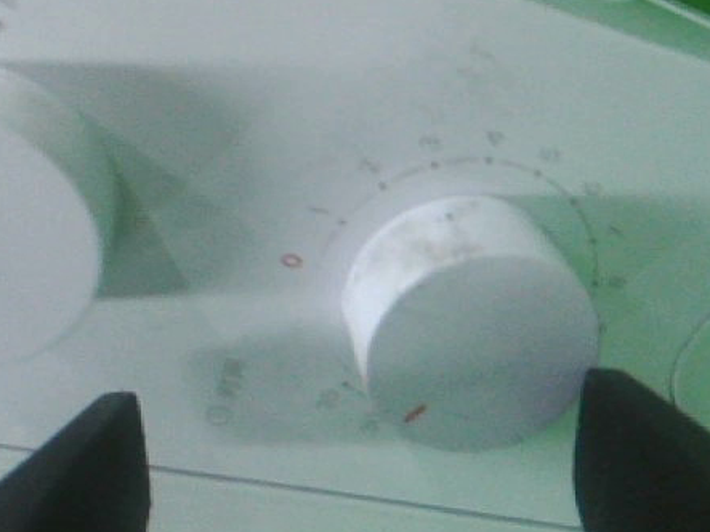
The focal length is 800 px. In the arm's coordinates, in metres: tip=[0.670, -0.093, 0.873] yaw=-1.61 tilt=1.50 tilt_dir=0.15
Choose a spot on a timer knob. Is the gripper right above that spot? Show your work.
Timer knob: at (470, 324)
Where the gripper would land: (343, 437)
Gap right in the picture ≈ 0.025 m
Gap up in the picture ≈ 0.003 m
Picture right, in the arm's axes = (cos(yaw), sin(yaw)) = (cos(-1.61), sin(-1.61)) = (-0.039, -0.999)
Picture up, in the arm's axes = (-sin(yaw), cos(yaw)) = (0.999, -0.039)
Move = gap right × picture right + gap up × picture up = 0.025 × (-0.039, -0.999) + 0.003 × (0.999, -0.039) = (0.002, -0.025) m
Goal = tip + move = (0.670, -0.093) + (0.002, -0.025) = (0.672, -0.118) m
Length of the move = √(0.002² + (-0.025)²) = 0.025 m
Lined up (within 0.02 m)? 0.025 ≥ 0.02, so no
